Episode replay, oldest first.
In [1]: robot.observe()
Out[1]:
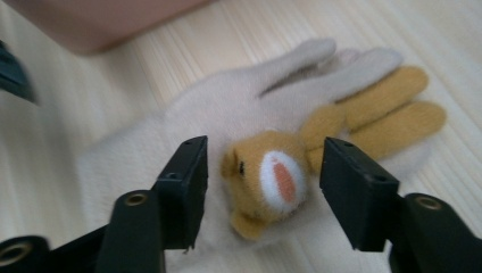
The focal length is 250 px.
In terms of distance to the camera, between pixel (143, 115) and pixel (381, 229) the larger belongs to pixel (143, 115).
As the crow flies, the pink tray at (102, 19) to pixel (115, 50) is 0.026 meters.
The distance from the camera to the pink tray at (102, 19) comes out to 0.164 meters.
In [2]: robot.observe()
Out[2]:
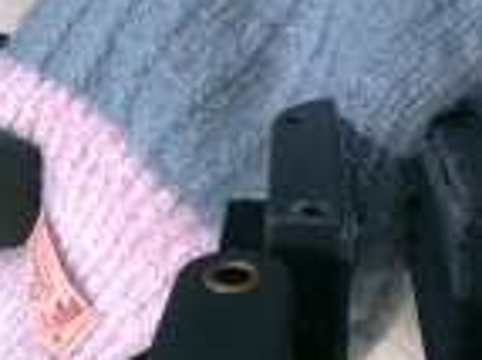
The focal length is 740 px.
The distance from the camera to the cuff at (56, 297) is 0.137 meters.
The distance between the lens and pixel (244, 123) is 0.101 meters.
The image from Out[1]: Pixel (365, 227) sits 0.069 meters from the camera.
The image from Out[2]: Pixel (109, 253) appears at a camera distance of 0.131 meters.
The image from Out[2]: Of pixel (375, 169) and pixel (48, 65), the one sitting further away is pixel (48, 65).
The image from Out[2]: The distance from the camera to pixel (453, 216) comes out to 0.074 meters.
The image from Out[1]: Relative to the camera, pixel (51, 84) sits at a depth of 0.179 meters.
